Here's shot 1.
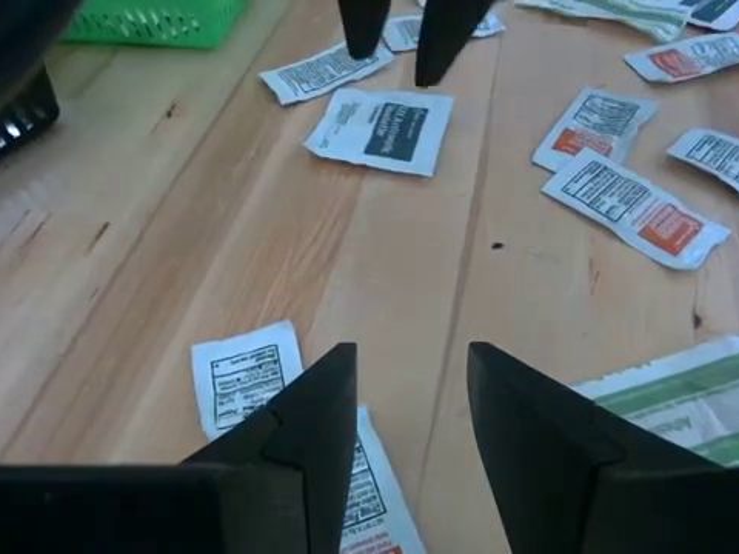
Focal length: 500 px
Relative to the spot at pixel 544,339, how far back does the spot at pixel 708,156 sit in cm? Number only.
4.2
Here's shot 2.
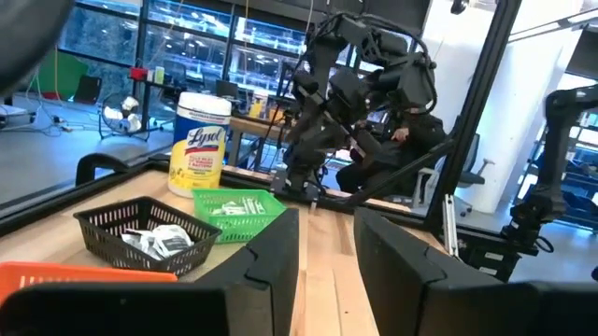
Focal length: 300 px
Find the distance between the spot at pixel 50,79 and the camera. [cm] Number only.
407.4
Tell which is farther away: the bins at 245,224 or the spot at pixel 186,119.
spot at pixel 186,119
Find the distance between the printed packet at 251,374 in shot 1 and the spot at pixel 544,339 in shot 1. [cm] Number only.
9.3
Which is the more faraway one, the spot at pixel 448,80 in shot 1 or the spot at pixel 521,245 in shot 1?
spot at pixel 448,80 in shot 1
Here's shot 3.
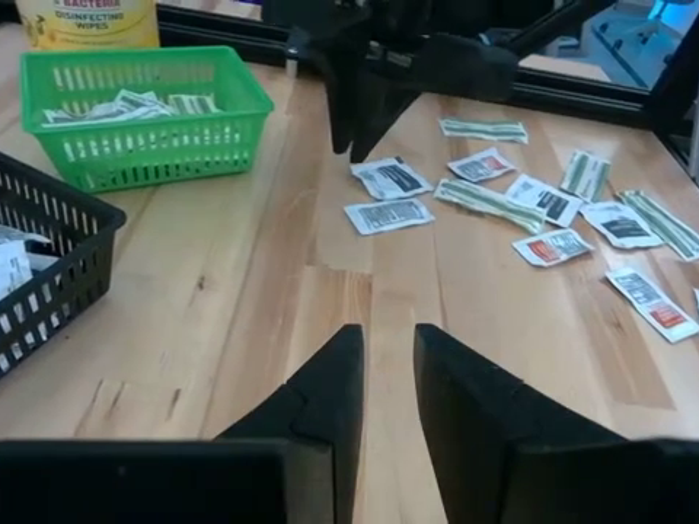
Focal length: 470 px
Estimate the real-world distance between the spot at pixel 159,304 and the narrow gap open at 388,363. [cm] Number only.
13.3
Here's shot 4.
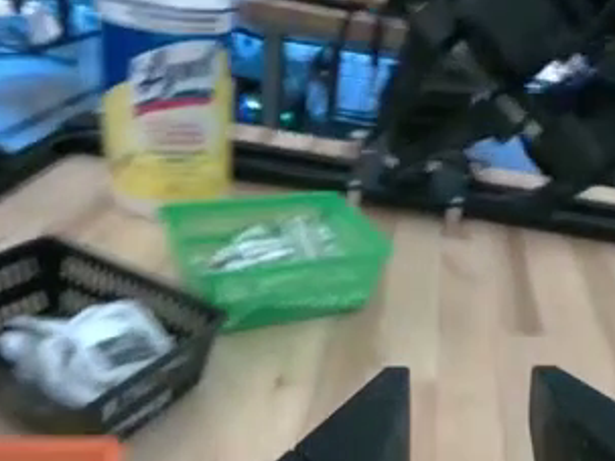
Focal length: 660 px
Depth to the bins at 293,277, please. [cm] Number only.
48.3
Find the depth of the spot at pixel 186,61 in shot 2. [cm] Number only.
412.2
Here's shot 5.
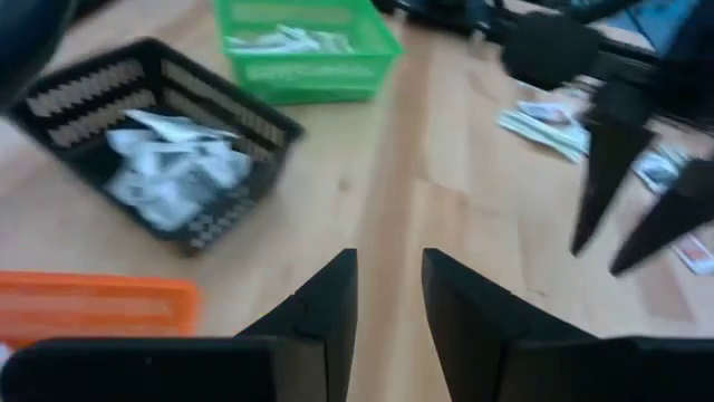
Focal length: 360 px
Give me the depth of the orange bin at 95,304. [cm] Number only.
16.0
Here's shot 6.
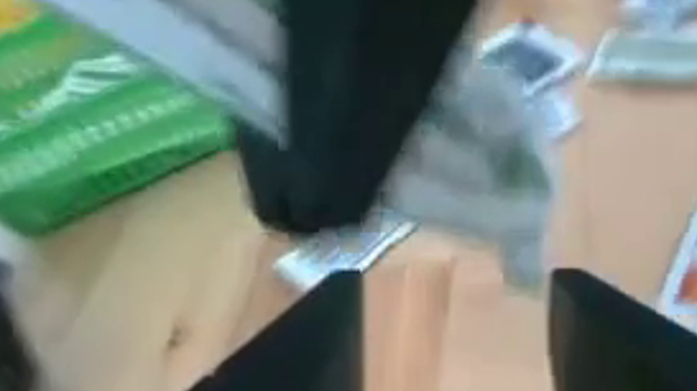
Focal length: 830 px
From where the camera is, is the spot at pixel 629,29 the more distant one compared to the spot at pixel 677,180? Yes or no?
yes
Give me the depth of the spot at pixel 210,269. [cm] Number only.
33.4
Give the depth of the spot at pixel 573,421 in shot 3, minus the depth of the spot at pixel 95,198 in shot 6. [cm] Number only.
-32.1
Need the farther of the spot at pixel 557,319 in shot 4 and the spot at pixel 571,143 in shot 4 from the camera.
spot at pixel 557,319 in shot 4
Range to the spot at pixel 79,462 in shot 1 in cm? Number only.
14.2
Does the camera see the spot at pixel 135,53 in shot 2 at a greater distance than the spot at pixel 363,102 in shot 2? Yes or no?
yes
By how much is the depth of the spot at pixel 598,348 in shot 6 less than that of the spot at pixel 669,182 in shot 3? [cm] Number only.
37.1
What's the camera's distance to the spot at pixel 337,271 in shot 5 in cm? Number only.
8.8
